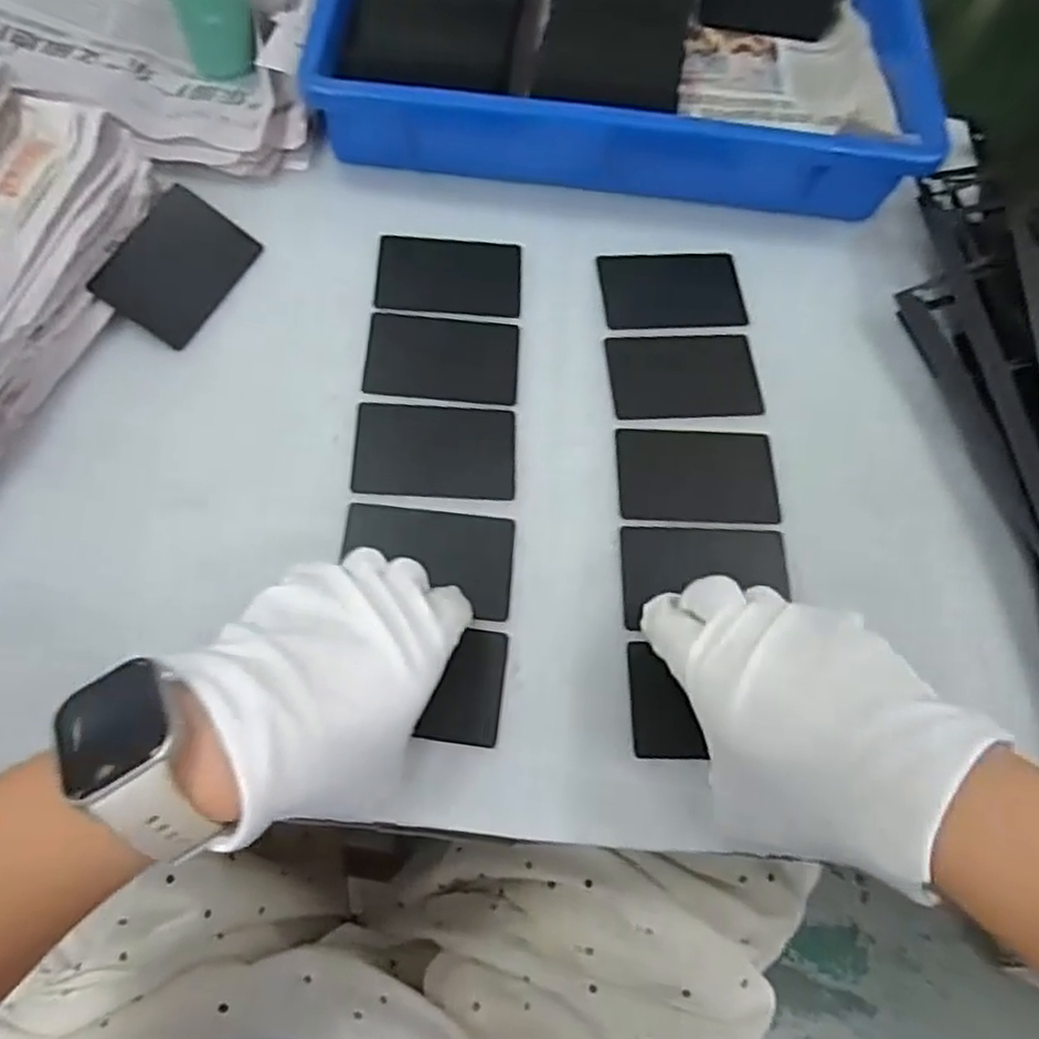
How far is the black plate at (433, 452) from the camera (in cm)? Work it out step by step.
Edges: (354, 447), (515, 457)
Actual size ≈ 8.5 cm
Size in pixels = √((515 - 354)² + (457 - 447)²) = 161 px
Focal length ≈ 750 px
Depth = focal length × actual size / size in pixels = 750 × 8.5 / 161 = 39.6 cm
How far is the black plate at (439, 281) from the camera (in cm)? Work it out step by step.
Edges: (376, 272), (521, 283)
Actual size ≈ 8.6 cm
Size in pixels = √((521 - 376)² + (283 - 272)²) = 145 px
Depth = focal length × actual size / size in pixels = 750 × 8.6 / 145 = 44.5 cm
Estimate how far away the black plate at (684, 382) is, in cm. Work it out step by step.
Edges: (609, 380), (756, 375)
Actual size ≈ 8.5 cm
Size in pixels = √((756 - 609)² + (380 - 375)²) = 147 px
Depth = focal length × actual size / size in pixels = 750 × 8.5 / 147 = 43.4 cm
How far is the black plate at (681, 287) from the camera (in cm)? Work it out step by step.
Edges: (601, 293), (741, 289)
Actual size ≈ 8.4 cm
Size in pixels = √((741 - 601)² + (293 - 289)²) = 140 px
Depth = focal length × actual size / size in pixels = 750 × 8.4 / 140 = 45.0 cm
